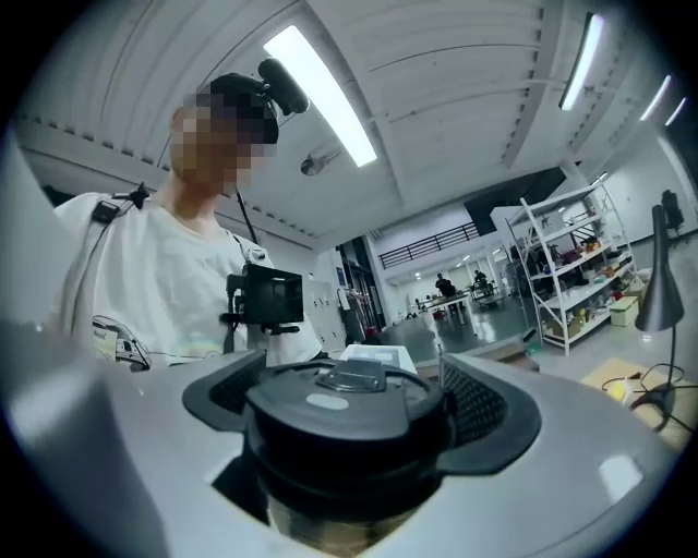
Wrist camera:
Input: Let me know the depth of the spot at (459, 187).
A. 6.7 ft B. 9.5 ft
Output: A. 6.7 ft
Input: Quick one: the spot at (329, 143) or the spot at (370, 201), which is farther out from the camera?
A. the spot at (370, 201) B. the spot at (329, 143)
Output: A. the spot at (370, 201)
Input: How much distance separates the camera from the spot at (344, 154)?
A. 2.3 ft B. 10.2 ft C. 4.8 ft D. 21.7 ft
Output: C. 4.8 ft
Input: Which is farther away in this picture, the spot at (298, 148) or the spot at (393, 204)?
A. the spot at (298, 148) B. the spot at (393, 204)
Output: B. the spot at (393, 204)
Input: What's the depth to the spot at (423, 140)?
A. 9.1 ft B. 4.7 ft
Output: B. 4.7 ft
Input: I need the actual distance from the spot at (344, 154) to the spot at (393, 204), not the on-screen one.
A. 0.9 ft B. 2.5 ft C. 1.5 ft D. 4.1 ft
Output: D. 4.1 ft
